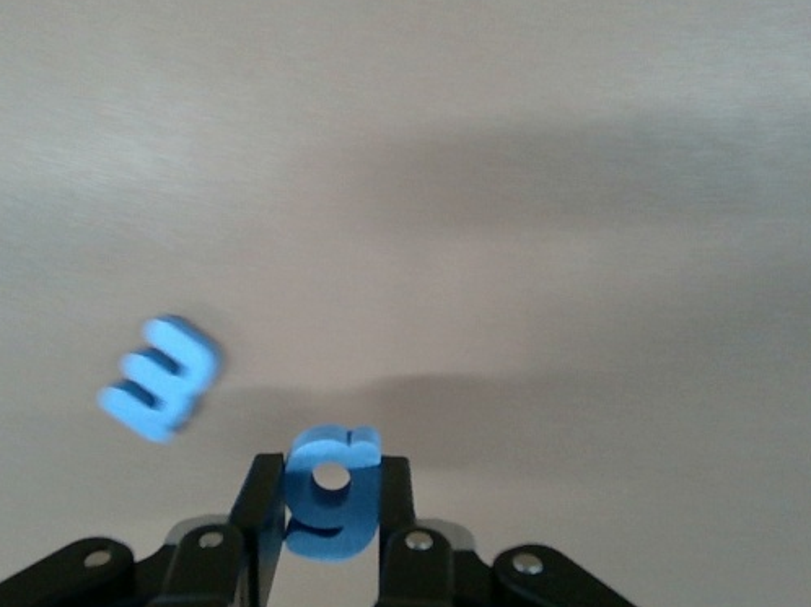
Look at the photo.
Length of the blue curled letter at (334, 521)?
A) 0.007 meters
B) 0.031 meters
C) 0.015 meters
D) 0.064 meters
B
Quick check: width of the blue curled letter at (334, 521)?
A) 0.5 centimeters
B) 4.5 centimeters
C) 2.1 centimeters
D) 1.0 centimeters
C
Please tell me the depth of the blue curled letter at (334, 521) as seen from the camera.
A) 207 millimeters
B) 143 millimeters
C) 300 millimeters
B
